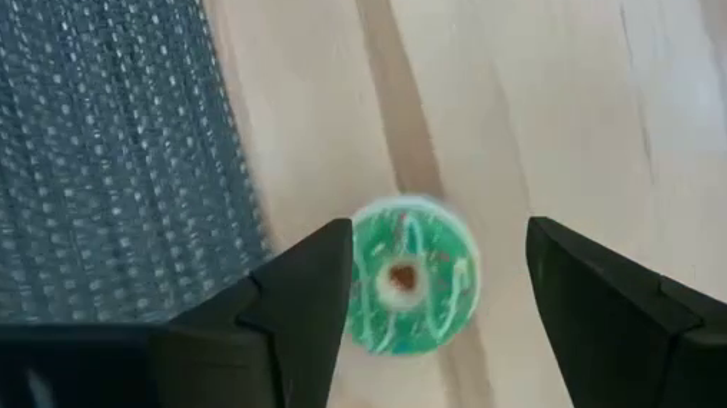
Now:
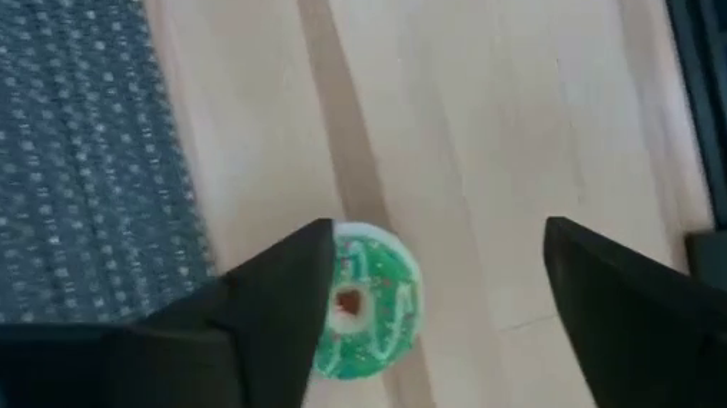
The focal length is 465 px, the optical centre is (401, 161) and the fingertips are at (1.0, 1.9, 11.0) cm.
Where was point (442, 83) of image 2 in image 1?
[499, 52]
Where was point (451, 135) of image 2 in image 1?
[508, 107]
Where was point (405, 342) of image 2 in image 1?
[461, 320]
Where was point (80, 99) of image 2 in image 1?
[138, 73]
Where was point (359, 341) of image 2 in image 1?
[414, 317]
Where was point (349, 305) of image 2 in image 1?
[404, 279]
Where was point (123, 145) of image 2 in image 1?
[178, 117]
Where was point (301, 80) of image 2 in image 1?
[351, 49]
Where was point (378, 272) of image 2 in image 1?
[433, 246]
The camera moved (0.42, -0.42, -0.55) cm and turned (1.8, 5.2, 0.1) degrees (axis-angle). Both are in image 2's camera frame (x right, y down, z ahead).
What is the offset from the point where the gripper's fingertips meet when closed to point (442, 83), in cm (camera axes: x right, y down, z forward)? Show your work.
Same point in image 1: (499, 52)
Lens distortion: small
Without the rotation = (499, 52) rotated by (-1.8, -5.2, -0.1) degrees = (455, 69)
Disparity in y = 69 − 83 = -14 px
Pixels from centre = 69 − 161 = -92 px
Depth = (focal length × move down − pixels from centre × move ahead) ÷ disparity = (465 × (-0.42) − (-92) × (-0.55)) ÷ (-14) = (-195.3 − 50.6) ÷ (-14) = -245.9 ÷ (-14) = 17.6 cm
Right of the camera = (x − centre x) × depth ÷ focal length = (442 − 401) × 17.6 ÷ 465 = 1.6 cm
Down from the camera = (y − centre y) × depth ÷ focal length = (83 − 161) × 17.6 ÷ 465 = -3.0 cm
From the fingertips = (right, down, depth) − fingertips = (1.6, -3.0, 17.6) − (1.0, 1.9, 11.0) = (0.6, -4.9, 6.6) cm
Between the fingers? no
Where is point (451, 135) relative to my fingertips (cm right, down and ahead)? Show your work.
Same point in image 1: (508, 107)
Lens distortion: small
Without the rotation = (508, 107) rotated by (-1.8, -5.2, -0.1) degrees = (464, 122)
Disparity in x = 464 − 451 = 13 px
Pixels from centre = 464 − 401 = 63 px
Depth = (focal length × move right − pixels from centre × move ahead) ÷ disparity = (465 × 0.42 − 63 × (-0.55)) ÷ 13 = (195.3 − (-34.65)) ÷ 13 = 229.95 ÷ 13 = 17.7 cm
Right of the camera = (x − centre x) × depth ÷ focal length = (451 − 401) × 17.7 ÷ 465 = 1.9 cm
Down from the camera = (y − centre y) × depth ÷ focal length = (135 − 161) × 17.7 ÷ 465 = -1.0 cm
From the fingertips = (right, down, depth) − fingertips = (1.9, -1.0, 17.7) − (1.0, 1.9, 11.0) = (0.9, -2.9, 6.7) cm
Between the fingers? no
